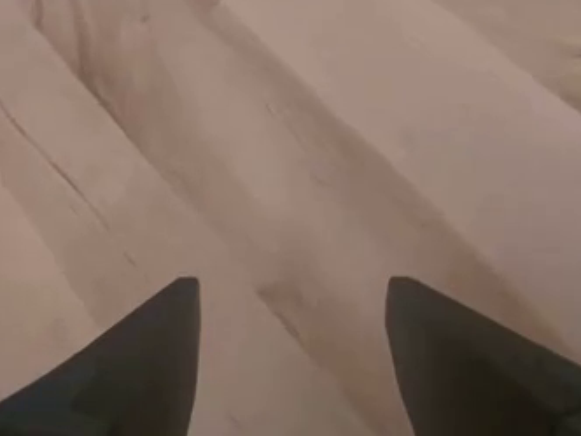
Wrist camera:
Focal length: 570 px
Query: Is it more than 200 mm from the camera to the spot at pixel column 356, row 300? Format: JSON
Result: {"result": false}
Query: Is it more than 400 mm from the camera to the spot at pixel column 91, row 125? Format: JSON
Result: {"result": false}
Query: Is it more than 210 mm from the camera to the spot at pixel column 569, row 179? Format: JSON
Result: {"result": false}
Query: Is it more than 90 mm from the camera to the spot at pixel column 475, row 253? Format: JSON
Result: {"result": true}
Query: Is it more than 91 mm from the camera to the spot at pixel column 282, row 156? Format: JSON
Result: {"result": true}
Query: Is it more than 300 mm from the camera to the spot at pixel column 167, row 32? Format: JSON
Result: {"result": false}
